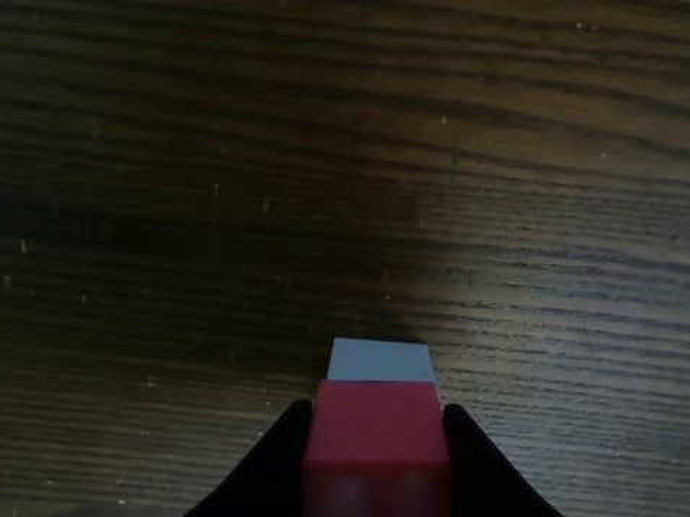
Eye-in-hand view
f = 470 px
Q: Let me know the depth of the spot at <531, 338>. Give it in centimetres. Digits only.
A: 12.6
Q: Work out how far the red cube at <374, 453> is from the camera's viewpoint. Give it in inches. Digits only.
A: 3.0
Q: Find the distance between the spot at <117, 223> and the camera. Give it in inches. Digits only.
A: 4.9
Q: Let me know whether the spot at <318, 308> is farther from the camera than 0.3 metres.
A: no
